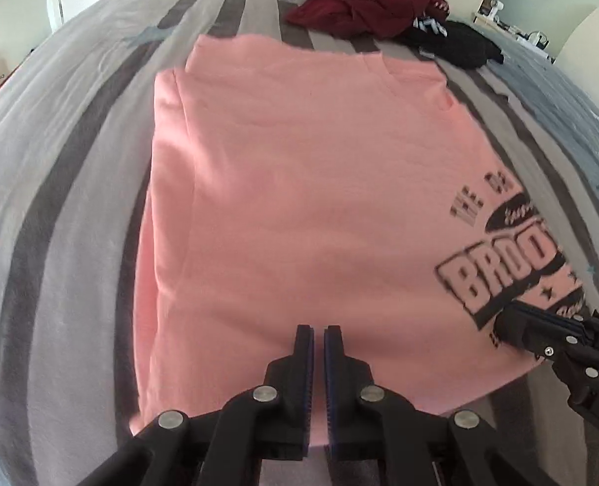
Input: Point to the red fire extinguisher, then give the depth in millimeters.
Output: The camera can't see the red fire extinguisher from here.
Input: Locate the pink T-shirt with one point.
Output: (308, 207)
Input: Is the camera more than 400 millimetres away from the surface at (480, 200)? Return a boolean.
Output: False
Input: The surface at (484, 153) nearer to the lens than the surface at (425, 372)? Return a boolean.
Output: False
